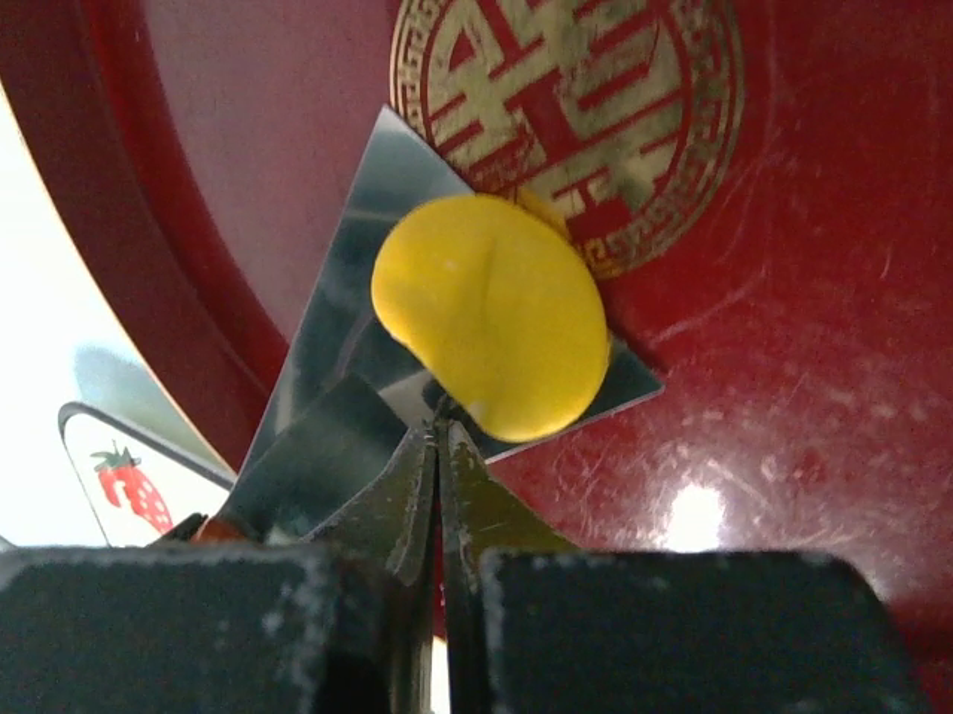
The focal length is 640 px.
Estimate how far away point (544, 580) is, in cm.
3.4
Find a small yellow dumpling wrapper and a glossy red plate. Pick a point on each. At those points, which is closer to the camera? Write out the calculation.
Small yellow dumpling wrapper: at (484, 289), depth ~ 13.7 cm
Glossy red plate: at (791, 155), depth ~ 10.3 cm
Compare the depths: 10.3 < 13.7
Closer to the camera: glossy red plate
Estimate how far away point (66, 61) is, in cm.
17.8
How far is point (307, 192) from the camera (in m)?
0.166
